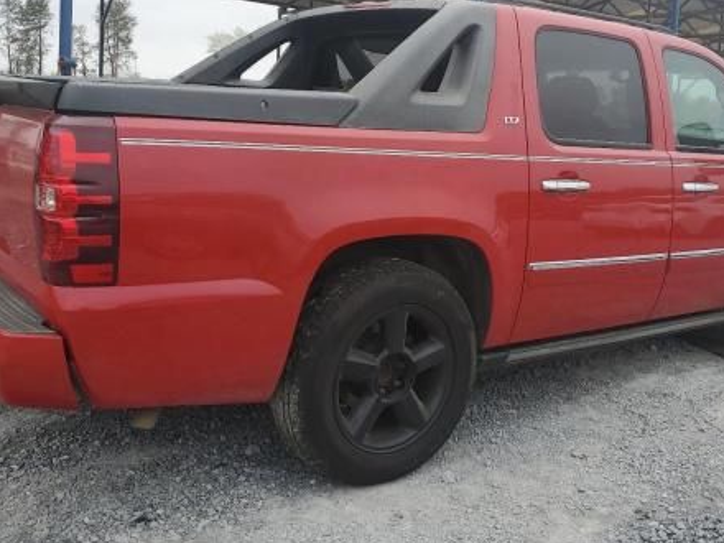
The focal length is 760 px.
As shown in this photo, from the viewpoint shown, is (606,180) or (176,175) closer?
(176,175)

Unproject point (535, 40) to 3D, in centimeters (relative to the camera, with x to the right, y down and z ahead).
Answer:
(72, -96, 305)

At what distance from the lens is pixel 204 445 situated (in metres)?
3.08

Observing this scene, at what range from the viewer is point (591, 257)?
3.17 meters

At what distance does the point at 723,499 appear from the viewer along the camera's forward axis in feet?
8.94

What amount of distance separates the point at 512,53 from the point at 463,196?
0.67 m

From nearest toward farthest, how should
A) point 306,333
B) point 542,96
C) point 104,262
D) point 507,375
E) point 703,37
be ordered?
point 104,262, point 306,333, point 542,96, point 507,375, point 703,37

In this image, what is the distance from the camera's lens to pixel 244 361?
8.04 feet

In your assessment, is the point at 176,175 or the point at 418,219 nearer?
the point at 176,175

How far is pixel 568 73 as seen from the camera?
3173mm

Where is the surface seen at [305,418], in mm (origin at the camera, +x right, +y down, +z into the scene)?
(-188, 493, 2594)

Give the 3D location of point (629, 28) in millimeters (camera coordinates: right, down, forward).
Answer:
(1278, -1160, 3484)

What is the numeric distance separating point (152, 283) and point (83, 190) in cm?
33

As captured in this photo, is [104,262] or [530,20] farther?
[530,20]

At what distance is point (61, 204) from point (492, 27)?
5.77ft

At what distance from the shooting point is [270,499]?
270 centimetres

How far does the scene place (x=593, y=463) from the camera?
3.02 metres

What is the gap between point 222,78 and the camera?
13.1 ft

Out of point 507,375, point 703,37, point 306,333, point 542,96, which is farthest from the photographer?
point 703,37

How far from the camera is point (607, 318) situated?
342cm

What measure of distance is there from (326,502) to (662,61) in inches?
100

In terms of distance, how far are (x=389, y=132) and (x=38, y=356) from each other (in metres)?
1.29

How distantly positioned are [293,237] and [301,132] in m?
0.33
